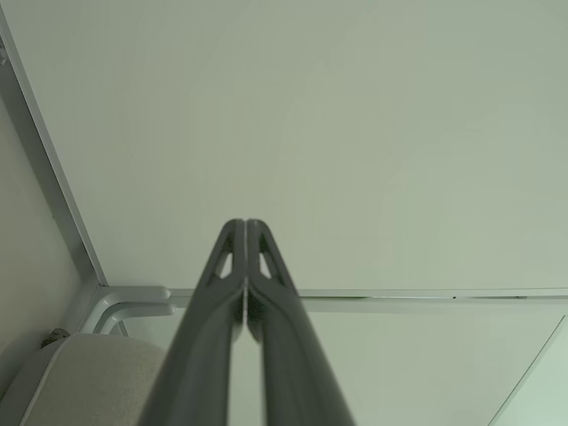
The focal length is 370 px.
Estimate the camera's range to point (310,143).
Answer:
67.4 centimetres.
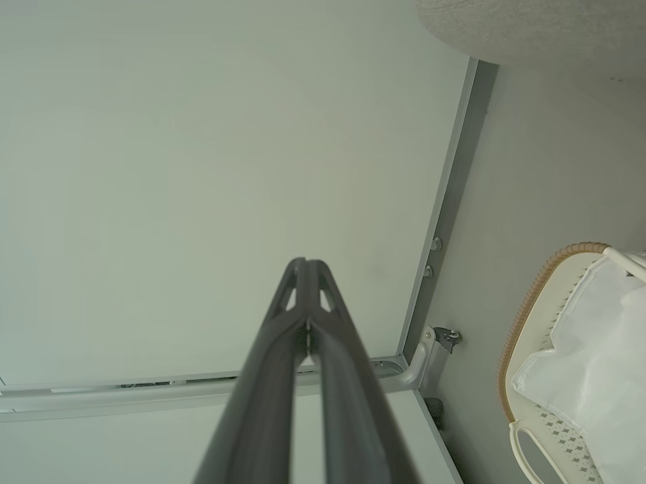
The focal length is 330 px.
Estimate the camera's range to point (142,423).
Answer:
76.9 centimetres.
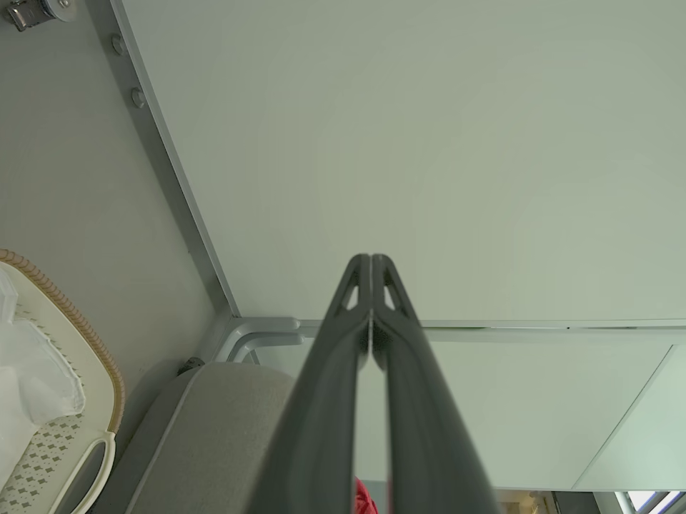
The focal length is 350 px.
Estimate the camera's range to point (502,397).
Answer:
101.4 centimetres.
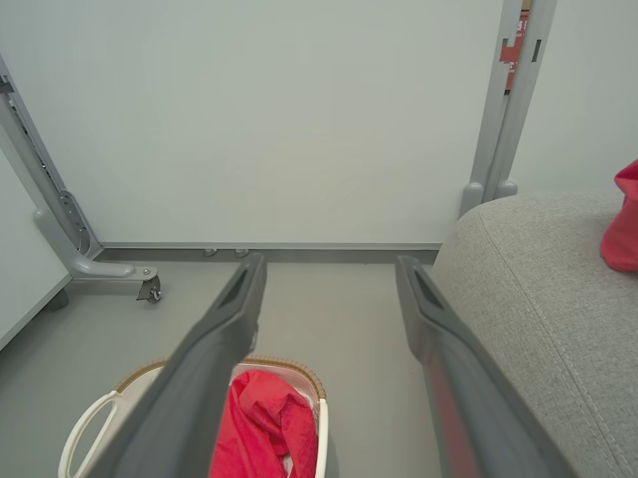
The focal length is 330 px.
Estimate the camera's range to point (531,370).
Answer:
25.5 centimetres.
